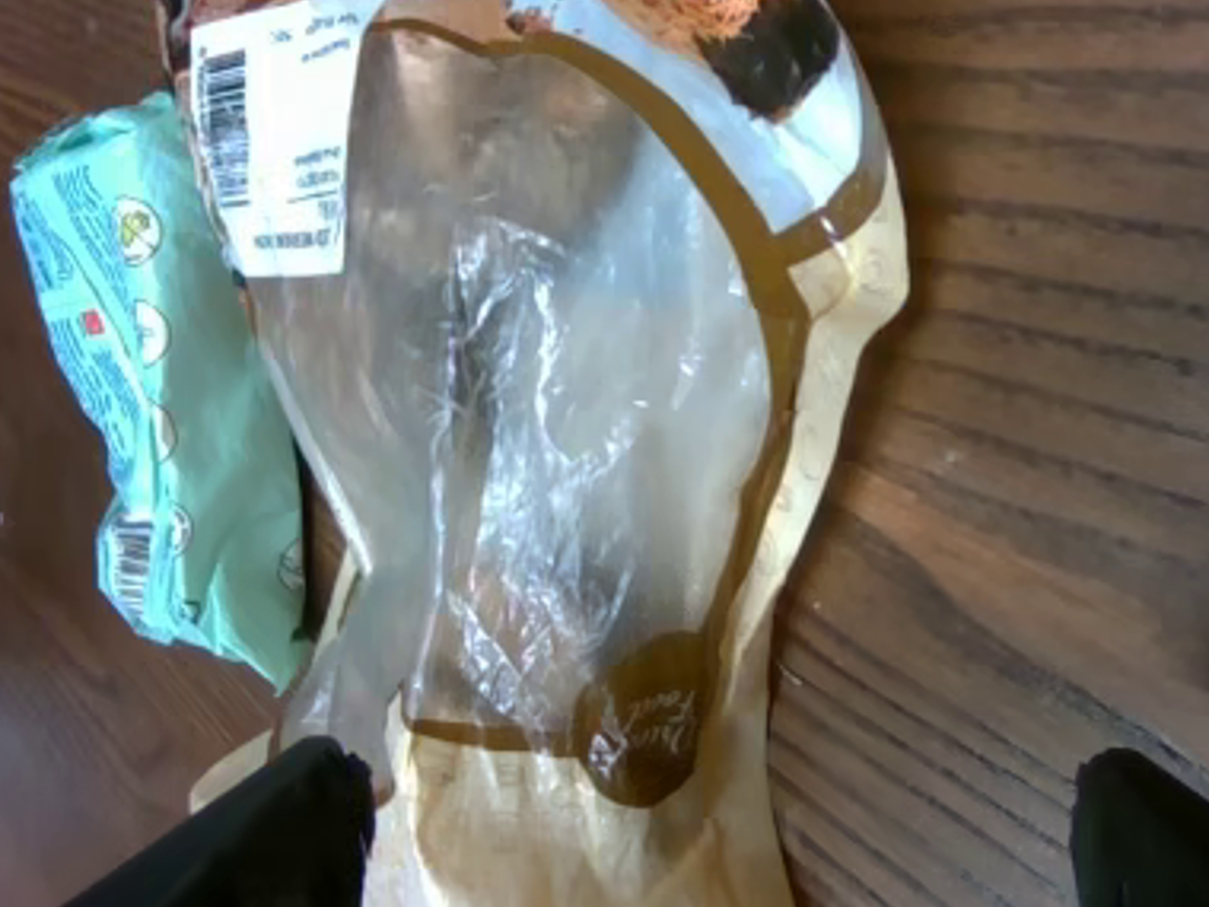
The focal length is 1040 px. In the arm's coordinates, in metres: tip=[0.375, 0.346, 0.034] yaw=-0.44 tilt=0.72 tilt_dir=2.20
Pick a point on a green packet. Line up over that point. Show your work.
Green packet: at (151, 332)
Where the gripper would land: (946, 675)
Error right in the picture ≈ -0.153 m
Error up in the picture ≈ 0.039 m
Picture right, in the arm's axes = (cos(yaw), sin(yaw)) = (cos(-0.44), sin(-0.44)) = (0.905, -0.426)
Picture up, in the arm's axes = (-sin(yaw), cos(yaw)) = (0.426, 0.905)
Move = error right · picture right + error up · picture up = -0.153 · (0.905, -0.426) + 0.039 · (0.426, 0.905) = (-0.122, 0.100) m
Target = tip + move = (0.375, 0.346) + (-0.122, 0.100) = (0.253, 0.446) m
Distance to move = √((-0.122)² + 0.100²) = 0.158 m
Lined up before moving (within 0.02 m)? 0.158 ≥ 0.02, so no
